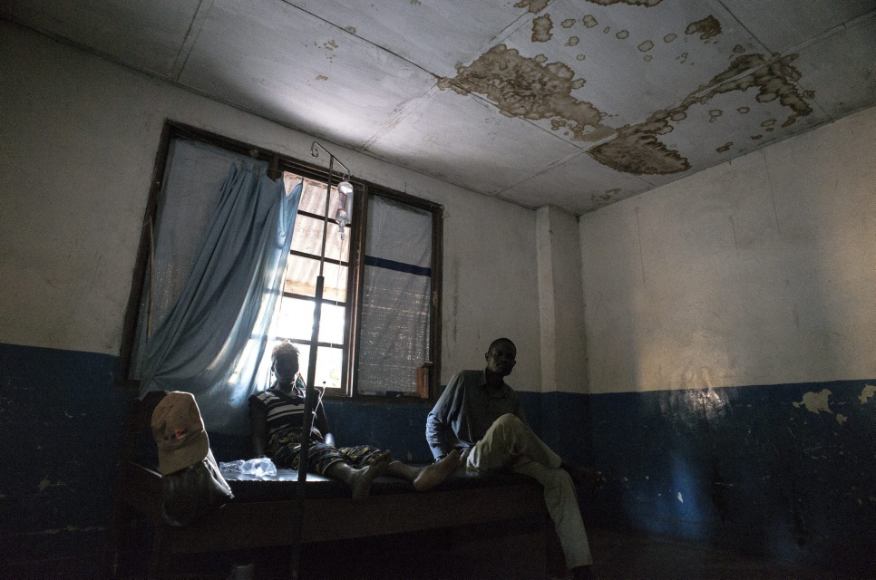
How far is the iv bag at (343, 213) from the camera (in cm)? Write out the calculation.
Opposite edges: (346, 181), (340, 239)
Physical size ≈ 29.4 cm
Size in the image = √((346 - 340)² + (239 - 181)²) = 58 px
Focal length ≈ 500 px
Distance = focal length · physical size / size in the image = 500 · 29.4 / 58 = 253.4 cm
